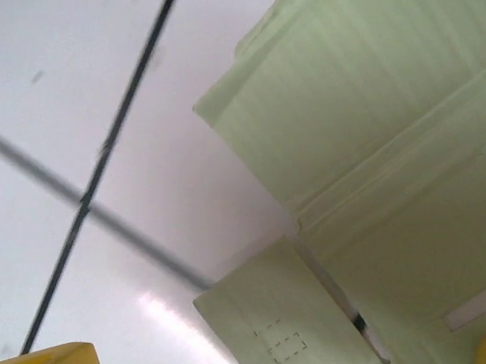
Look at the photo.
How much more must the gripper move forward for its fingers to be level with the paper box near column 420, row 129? roughly 3.1cm
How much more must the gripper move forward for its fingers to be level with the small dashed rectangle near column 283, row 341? roughly 1.7cm
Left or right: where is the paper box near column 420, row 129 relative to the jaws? right
